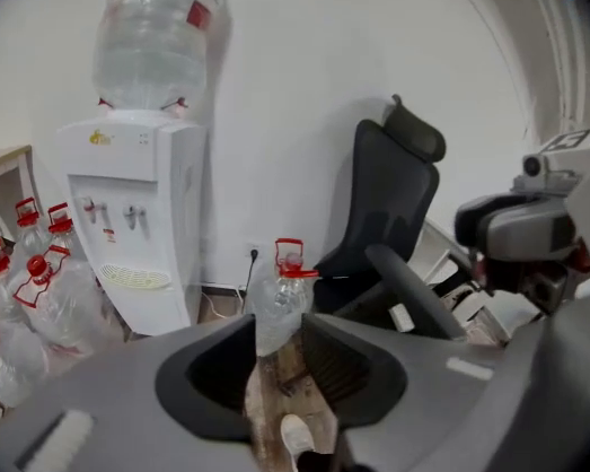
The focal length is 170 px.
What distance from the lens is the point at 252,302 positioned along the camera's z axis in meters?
0.60

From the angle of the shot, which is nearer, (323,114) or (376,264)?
(376,264)

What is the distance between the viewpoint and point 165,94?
0.24m

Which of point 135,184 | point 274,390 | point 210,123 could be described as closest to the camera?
point 135,184

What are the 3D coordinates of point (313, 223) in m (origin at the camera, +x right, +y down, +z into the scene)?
(0.079, -0.057, 0.742)

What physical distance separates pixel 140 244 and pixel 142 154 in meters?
0.24

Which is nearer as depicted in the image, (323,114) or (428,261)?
(323,114)

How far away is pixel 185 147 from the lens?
298 millimetres

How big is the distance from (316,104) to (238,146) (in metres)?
0.29

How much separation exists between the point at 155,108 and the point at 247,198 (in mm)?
409

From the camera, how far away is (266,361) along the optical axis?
0.69 m

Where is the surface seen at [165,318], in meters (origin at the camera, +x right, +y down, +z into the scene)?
(-0.478, 0.314, 0.496)

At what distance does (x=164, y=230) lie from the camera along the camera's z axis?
1.010ft

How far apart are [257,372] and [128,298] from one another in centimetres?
61.2

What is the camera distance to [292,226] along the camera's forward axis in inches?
28.74

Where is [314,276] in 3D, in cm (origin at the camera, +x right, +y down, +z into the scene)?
(6.0, 12.3, 51.4)

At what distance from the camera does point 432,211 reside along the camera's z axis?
2.840 feet

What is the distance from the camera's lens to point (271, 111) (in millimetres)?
460

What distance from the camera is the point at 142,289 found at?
1.163ft

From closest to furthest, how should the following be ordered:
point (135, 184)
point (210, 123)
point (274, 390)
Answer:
1. point (135, 184)
2. point (210, 123)
3. point (274, 390)

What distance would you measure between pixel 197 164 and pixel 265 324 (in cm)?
57.7

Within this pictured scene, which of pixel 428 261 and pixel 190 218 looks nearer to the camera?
pixel 190 218

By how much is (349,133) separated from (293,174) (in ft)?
0.82
